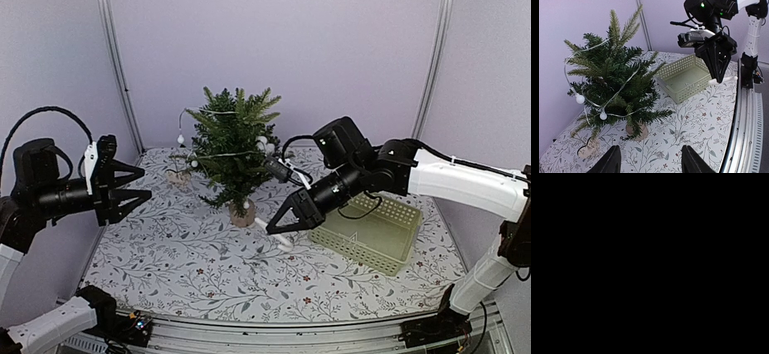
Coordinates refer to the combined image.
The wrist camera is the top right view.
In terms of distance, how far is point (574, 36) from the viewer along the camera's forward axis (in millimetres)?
548

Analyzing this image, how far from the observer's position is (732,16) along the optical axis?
280mm

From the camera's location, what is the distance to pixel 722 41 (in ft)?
0.833

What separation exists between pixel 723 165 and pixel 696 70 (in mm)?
527

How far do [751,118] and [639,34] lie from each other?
3.076ft

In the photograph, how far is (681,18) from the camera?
0.796m

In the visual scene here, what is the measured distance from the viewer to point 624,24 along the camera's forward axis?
816 mm

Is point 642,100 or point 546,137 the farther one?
point 546,137

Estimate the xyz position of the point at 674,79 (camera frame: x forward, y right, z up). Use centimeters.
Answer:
(70.0, 11.5, 4.0)

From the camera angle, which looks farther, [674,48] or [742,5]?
[674,48]

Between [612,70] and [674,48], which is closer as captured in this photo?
[612,70]

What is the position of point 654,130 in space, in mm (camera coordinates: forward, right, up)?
(485, 1, -174)

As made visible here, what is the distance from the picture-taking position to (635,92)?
0.291 metres

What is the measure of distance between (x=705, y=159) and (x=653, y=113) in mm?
236

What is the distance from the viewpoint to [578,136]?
0.502 metres

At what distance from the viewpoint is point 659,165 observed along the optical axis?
14.74 inches

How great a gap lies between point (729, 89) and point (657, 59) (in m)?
0.541
